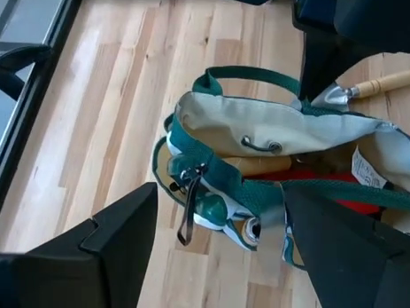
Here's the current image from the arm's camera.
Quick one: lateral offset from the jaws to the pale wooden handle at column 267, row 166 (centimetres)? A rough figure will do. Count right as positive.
+5
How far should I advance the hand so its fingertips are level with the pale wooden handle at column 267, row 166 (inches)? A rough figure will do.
5
